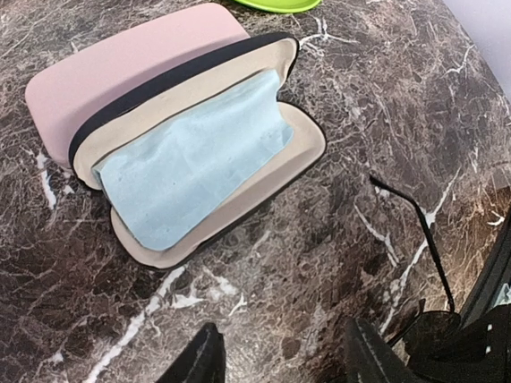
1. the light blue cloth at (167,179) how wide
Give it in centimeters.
6.1 cm
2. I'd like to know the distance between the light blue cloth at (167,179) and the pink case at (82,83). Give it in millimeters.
82 mm
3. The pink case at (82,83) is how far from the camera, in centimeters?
15.7 cm
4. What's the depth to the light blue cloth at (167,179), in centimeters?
17.8 cm
